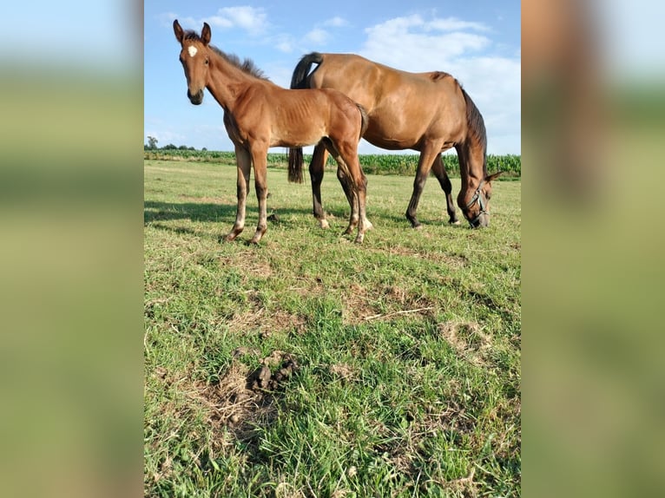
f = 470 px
breadth of the brown horse near (273, 121):
1.13 metres
the brown horse near (273, 121) distance to camera:
3.19 metres
length of the brown horse near (273, 121):
1.90 metres
